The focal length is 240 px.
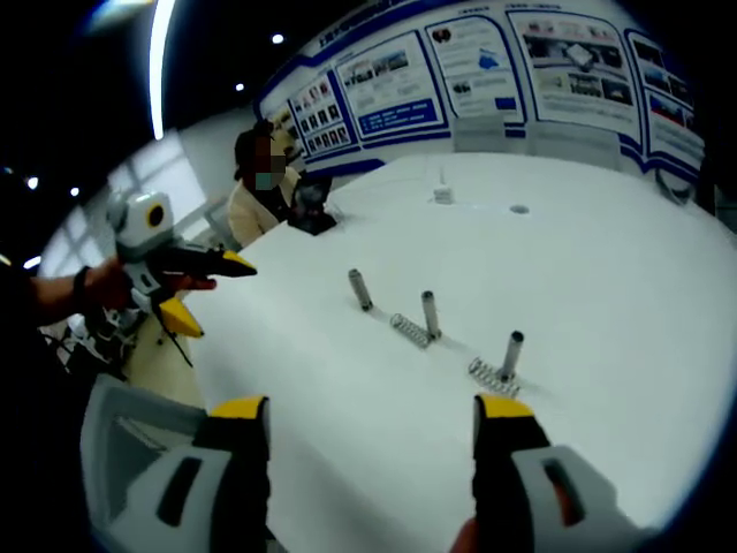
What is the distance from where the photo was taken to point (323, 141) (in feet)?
9.579

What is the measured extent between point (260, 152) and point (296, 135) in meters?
3.176

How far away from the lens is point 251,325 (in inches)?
14.05

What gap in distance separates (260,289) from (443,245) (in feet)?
1.145

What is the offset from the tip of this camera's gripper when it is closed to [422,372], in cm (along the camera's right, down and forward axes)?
(4.3, 2.1, 9.1)

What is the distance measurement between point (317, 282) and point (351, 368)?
19.1 cm

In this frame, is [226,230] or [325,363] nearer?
[325,363]

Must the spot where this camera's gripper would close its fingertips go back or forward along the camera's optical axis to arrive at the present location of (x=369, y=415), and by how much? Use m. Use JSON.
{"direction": "forward", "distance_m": 0.071}

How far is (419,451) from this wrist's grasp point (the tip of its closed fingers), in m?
0.084

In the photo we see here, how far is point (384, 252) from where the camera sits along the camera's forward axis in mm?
407

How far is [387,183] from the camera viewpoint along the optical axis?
0.762m

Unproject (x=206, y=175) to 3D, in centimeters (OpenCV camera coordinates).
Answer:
(-291.5, -193.2, 320.7)

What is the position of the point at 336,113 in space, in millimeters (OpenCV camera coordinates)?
(-442, -2142, 2442)

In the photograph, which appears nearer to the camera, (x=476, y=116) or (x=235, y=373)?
(x=235, y=373)

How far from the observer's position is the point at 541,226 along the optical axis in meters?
0.336

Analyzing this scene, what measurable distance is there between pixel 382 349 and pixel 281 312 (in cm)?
18.8

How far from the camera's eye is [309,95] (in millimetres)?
2434

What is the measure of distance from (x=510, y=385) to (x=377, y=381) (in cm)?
12.6

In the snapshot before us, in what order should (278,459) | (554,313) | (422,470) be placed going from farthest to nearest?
1. (554,313)
2. (278,459)
3. (422,470)

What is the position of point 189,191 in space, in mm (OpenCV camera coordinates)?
(-3163, -1619, 3072)

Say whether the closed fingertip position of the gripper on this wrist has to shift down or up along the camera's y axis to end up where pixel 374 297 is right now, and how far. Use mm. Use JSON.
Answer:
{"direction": "up", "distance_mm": 45}

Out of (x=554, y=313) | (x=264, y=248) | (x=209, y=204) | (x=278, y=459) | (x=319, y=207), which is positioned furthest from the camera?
(x=209, y=204)

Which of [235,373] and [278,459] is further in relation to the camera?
[235,373]

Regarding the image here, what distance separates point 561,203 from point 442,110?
1978 millimetres

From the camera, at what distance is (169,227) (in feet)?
0.670

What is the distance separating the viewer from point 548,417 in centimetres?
13.7

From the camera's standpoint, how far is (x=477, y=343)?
0.220 m
